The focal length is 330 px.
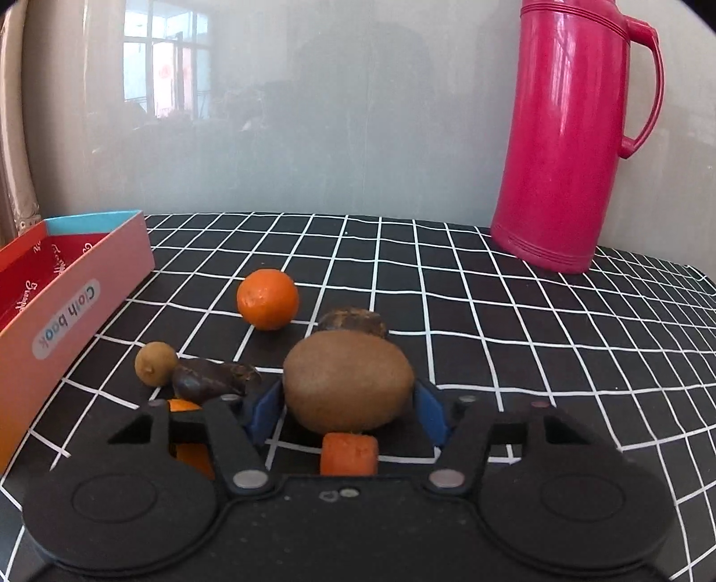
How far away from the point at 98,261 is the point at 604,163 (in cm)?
46.1

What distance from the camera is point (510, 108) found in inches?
12.72

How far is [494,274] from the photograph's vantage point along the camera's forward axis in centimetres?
29.0

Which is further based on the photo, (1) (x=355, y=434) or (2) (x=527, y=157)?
(2) (x=527, y=157)

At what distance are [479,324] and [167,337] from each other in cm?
22.1

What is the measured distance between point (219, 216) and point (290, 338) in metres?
0.250

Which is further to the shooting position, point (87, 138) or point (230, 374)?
point (87, 138)

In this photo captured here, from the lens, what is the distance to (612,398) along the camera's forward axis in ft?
0.546

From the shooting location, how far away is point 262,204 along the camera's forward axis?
0.427 m

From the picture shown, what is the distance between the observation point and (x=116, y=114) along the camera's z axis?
1.159ft

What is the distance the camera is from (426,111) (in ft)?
1.125

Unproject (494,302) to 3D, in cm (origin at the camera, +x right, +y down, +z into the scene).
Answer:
(11.7, -0.2, 25.3)

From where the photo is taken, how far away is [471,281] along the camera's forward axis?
27.7 cm

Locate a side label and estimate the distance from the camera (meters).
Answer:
(67, 325), 0.164 meters

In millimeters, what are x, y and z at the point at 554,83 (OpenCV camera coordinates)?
(196, -213, 223)

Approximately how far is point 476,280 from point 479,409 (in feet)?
0.709

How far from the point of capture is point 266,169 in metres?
0.401

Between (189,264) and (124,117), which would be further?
(124,117)
